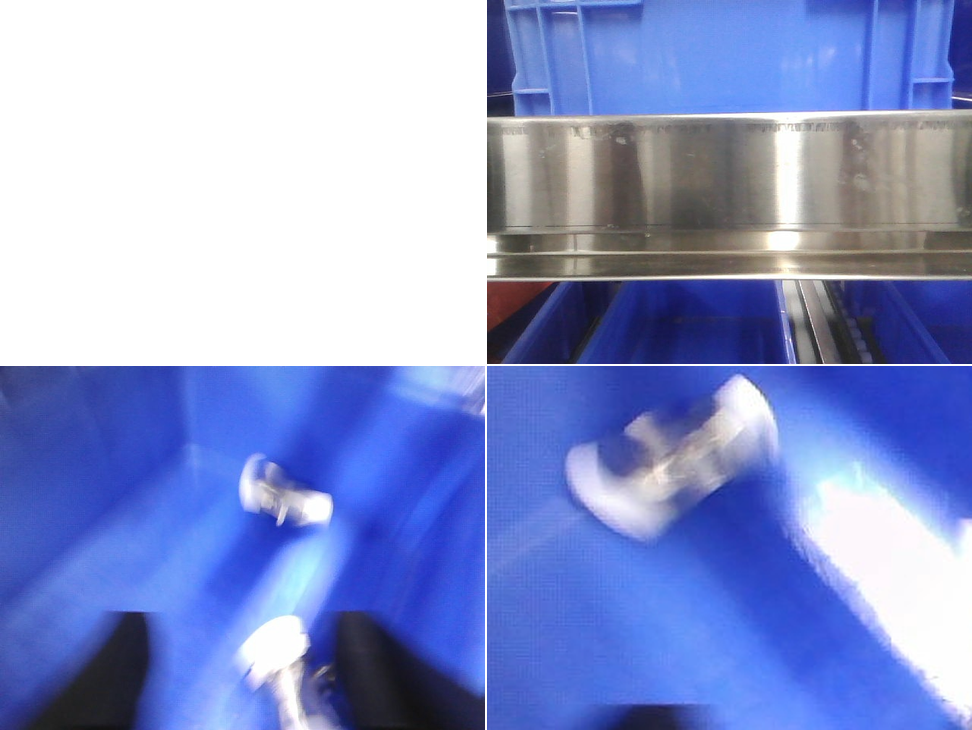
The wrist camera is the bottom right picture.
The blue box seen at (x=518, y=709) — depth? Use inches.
14.0
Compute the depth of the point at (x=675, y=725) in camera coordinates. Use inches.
4.3
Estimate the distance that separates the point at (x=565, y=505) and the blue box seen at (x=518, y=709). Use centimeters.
10.3
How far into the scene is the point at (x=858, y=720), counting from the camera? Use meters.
0.314
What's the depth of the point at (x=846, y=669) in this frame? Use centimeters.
32.8
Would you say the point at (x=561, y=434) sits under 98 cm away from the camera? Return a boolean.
True
